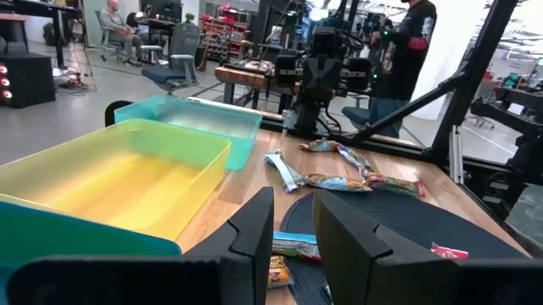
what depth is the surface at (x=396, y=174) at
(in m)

0.622

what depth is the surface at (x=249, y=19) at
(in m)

4.099

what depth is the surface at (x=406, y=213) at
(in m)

0.467

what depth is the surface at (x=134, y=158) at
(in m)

0.482

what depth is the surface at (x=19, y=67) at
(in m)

2.701

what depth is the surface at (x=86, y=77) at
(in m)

3.912

